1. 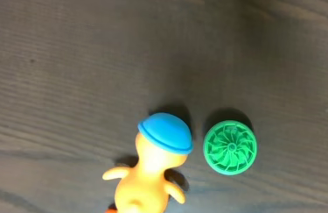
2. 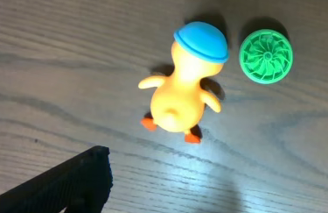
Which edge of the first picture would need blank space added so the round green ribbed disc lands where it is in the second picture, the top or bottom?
bottom
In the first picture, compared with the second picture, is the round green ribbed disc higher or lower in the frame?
lower
